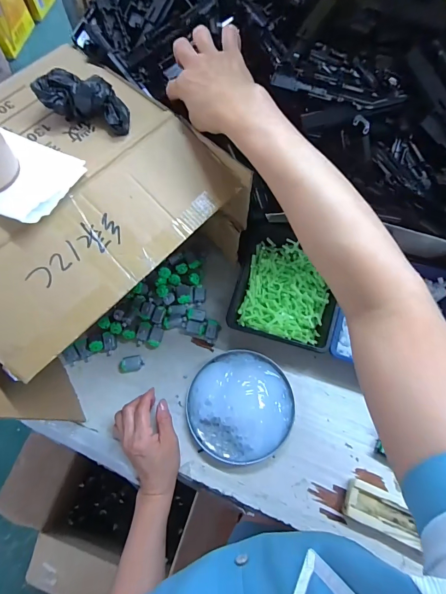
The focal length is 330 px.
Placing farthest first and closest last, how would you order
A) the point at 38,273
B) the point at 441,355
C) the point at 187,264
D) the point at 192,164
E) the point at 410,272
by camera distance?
the point at 187,264 → the point at 192,164 → the point at 38,273 → the point at 410,272 → the point at 441,355

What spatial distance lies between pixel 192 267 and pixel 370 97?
12.54 inches

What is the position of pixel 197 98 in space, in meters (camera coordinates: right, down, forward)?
(-0.024, -0.189, 0.315)

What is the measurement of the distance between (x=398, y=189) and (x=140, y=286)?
0.377m

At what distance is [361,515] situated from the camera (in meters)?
0.394

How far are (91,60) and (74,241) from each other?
244mm

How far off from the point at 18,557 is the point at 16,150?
3.876ft

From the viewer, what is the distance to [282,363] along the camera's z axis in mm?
509

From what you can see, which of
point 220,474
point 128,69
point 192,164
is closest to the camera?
point 192,164

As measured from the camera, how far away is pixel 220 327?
0.508m

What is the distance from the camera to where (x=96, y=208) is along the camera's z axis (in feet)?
1.072

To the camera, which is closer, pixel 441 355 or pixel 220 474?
pixel 441 355

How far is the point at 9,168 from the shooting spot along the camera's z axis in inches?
12.73

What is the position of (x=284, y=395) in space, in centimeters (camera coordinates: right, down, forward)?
(8.5, 13.7, 45.8)

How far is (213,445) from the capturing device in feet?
1.479

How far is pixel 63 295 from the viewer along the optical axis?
308mm

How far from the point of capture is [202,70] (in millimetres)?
315

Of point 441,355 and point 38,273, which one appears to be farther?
point 38,273

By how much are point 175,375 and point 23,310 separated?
24.2 cm

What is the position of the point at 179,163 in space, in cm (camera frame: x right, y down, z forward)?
(-4.6, -14.2, 35.2)

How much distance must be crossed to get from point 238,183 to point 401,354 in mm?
235

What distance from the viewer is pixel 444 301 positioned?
17.86 inches
